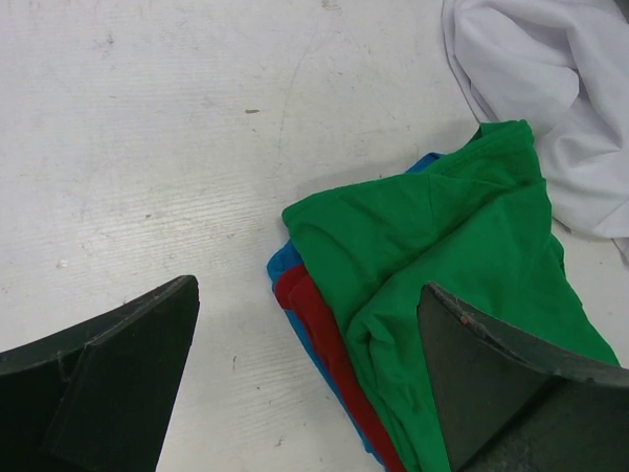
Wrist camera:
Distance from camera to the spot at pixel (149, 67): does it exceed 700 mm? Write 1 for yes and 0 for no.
0
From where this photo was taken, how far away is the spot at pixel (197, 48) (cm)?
Roughly 34.9 cm from the viewpoint.
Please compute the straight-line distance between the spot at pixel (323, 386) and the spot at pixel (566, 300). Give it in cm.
Close to 21.7 cm.
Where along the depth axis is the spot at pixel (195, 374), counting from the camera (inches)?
Maybe 12.8 in.
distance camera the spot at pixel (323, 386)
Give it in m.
It's about 0.349 m away.
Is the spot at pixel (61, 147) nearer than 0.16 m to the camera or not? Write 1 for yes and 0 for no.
0
